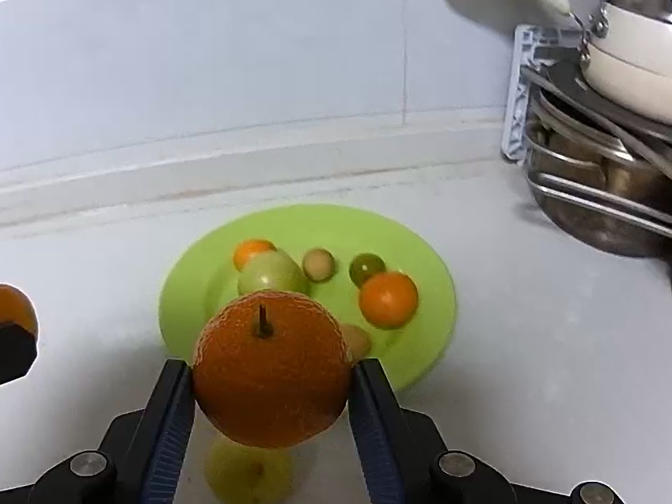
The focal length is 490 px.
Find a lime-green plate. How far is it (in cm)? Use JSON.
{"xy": [200, 283], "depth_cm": 38.2}
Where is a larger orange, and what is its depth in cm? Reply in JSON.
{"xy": [271, 358], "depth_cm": 10.6}
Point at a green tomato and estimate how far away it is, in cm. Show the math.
Pixel: (271, 269)
Opposite edges: (239, 273), (303, 271)
Apparent span = √((303 − 239)² + (273 − 271)²) = 64 px
True span ≈ 4.5 cm
Distance = focal length × true span ÷ apparent span = 490 × 4.5 ÷ 64 = 34.5 cm
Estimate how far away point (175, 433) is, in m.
0.097
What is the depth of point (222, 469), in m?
0.227
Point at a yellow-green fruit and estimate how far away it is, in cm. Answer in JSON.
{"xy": [248, 479], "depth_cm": 22.0}
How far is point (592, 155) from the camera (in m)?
0.350
